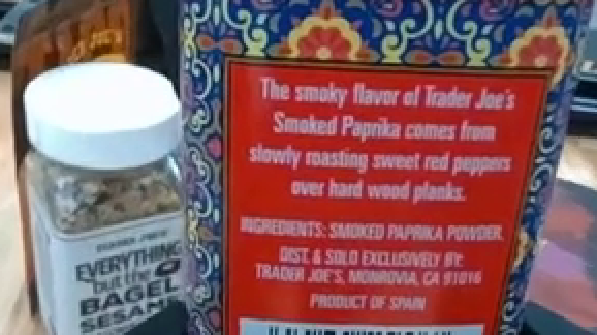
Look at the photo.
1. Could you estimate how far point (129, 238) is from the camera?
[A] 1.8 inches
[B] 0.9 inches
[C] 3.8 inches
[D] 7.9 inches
D
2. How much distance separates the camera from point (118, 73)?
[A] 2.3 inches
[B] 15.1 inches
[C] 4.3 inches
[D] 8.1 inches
D
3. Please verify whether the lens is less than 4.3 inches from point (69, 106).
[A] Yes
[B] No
B
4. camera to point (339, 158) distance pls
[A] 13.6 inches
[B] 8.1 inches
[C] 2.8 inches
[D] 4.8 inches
C
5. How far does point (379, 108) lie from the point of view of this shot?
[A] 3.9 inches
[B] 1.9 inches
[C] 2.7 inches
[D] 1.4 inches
C
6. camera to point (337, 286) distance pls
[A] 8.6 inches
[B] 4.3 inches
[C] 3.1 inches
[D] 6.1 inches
C
